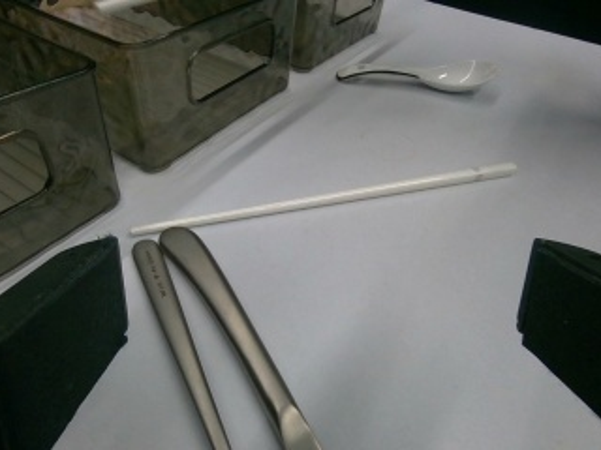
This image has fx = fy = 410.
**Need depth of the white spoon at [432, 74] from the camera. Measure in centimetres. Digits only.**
35.3

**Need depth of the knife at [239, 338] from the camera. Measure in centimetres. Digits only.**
17.0

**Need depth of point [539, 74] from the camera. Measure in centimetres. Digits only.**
40.2

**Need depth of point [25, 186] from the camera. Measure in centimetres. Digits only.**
21.5

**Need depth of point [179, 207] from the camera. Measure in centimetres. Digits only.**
22.3

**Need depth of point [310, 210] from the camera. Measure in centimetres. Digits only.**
23.5

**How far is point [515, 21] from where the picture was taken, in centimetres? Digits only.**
52.1

